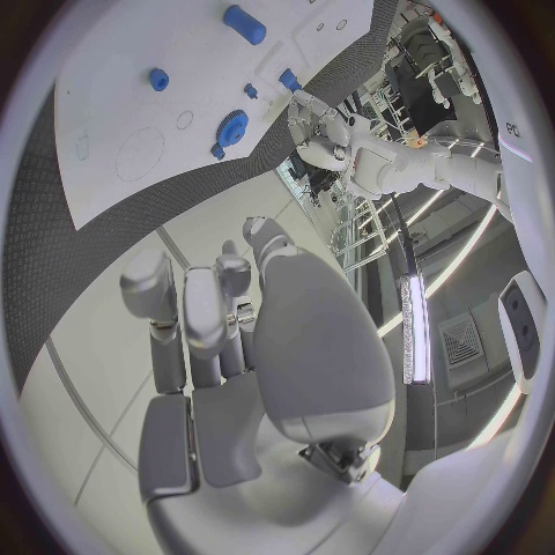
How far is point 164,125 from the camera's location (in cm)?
12.4

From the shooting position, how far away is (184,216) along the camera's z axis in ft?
2.988

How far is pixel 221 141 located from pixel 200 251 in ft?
2.722

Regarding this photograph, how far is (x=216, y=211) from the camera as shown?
1.080 meters

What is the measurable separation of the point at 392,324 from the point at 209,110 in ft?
5.827

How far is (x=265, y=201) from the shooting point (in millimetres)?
1358

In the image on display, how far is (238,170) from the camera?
45.6 cm

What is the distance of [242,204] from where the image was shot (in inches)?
47.99

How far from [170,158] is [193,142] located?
42 millimetres

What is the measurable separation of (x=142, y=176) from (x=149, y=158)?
0.089ft

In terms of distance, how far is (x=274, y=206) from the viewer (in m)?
1.411

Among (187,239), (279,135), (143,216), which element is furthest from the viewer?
(187,239)

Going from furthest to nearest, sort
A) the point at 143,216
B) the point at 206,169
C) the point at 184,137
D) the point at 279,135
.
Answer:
the point at 279,135, the point at 206,169, the point at 143,216, the point at 184,137

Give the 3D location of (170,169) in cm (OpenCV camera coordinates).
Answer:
(-16.8, -14.3, 20.1)

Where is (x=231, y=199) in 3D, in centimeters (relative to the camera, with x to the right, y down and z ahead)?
(-32.8, -50.2, 117.0)

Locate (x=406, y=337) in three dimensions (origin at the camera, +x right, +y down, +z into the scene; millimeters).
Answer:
(548, 196, 483)

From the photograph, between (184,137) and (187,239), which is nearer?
(184,137)

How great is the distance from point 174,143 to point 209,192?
10.76 inches

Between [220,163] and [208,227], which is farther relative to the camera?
[208,227]

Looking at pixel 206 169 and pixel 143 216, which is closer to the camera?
pixel 143 216

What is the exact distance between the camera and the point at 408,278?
1.825 feet

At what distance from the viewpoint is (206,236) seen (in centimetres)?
100.1

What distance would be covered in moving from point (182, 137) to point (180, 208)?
21.8 centimetres
